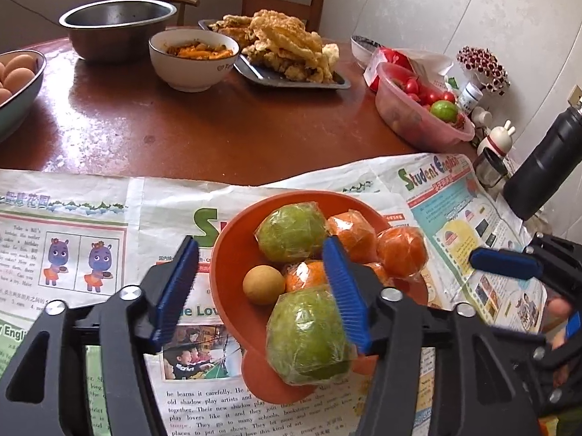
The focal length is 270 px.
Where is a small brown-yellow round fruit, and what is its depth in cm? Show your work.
Position in the image: (263, 283)
Edge pixels: (242, 285), (284, 285)
Span in the image = 284 - 242 = 42 px
True span ≈ 2.6 cm
Depth = focal length × true span / span in the image = 270 × 2.6 / 42 = 16.7 cm
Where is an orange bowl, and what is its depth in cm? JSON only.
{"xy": [237, 253], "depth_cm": 17.1}
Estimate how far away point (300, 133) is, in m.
0.318
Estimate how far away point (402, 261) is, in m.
0.161
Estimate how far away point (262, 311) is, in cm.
15.6
